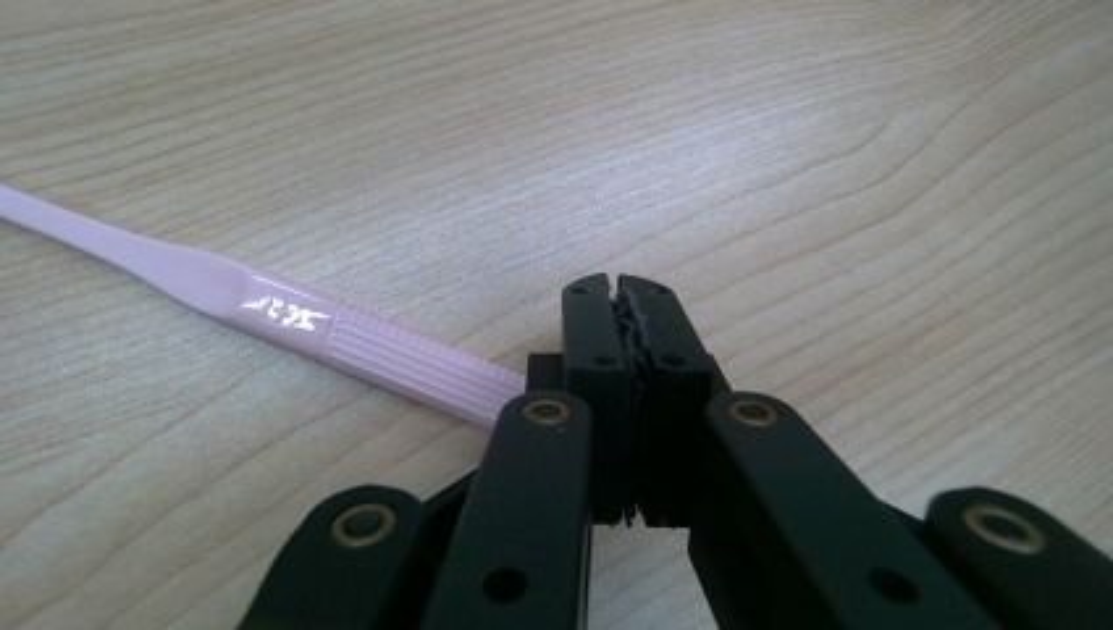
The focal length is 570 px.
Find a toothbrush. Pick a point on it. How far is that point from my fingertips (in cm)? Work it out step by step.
Where the fingertips would meet: at (607, 325), depth ≈ 11.2 cm
Toothbrush: at (253, 300), depth ≈ 11.3 cm
Ahead = object depth - fingertip depth = 11.3 - 11.2 = 0.1 cm
Right of the fingertips ≈ -7.0 cm
Down from the fingertips ≈ -0.5 cm
Straight-line distance = sqrt(ahead^2 + right^2 + down^2) = sqrt(0.1^2 + (-7.0)^2 + (-0.5)^2) = 7.0 cm
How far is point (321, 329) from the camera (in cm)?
11.4
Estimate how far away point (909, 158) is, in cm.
14.4
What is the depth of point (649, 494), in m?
0.084
